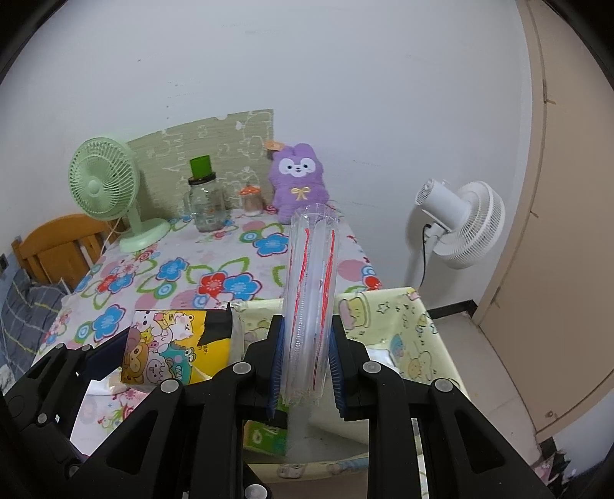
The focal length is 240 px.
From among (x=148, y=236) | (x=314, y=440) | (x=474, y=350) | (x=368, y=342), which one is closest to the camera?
(x=314, y=440)

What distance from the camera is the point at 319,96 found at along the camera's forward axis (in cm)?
53.1

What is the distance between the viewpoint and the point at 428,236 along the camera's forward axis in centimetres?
64.4

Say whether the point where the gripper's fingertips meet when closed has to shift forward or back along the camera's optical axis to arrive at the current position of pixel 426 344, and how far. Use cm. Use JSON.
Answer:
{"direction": "forward", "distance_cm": 5.3}

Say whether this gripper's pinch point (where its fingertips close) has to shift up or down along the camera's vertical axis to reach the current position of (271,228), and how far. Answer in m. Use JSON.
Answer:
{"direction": "up", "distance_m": 0.119}

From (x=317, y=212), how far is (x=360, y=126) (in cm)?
60.7

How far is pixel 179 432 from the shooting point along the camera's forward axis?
0.05 m

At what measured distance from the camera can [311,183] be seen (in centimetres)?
55.8

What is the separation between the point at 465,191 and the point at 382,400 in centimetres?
77.5

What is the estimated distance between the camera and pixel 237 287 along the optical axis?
1.286 ft

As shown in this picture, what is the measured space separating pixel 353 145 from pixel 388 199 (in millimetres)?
221

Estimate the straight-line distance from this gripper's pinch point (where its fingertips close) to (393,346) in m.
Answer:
0.17

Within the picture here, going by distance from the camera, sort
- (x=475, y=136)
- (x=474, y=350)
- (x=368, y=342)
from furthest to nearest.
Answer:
(x=474, y=350), (x=475, y=136), (x=368, y=342)

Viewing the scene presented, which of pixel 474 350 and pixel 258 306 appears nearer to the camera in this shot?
pixel 258 306

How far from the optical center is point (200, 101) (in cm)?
49.3

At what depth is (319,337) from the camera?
0.11 meters

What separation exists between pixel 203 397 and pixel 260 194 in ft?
1.94

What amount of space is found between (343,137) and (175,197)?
0.54 m

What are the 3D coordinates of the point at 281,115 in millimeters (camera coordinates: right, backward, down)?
(-64, -554, -404)

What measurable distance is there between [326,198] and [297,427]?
51.1 centimetres

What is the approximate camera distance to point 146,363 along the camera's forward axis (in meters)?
0.10

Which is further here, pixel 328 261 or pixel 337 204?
pixel 337 204

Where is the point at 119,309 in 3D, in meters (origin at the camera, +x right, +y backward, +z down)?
(-0.358, -0.346, 0.088)

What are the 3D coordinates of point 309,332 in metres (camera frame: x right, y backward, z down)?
(0.002, -0.109, 0.033)

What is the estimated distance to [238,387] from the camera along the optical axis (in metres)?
0.07

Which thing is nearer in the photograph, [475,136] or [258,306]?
[258,306]

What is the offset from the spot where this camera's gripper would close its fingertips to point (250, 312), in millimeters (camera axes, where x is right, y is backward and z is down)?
(-53, -91, 10)
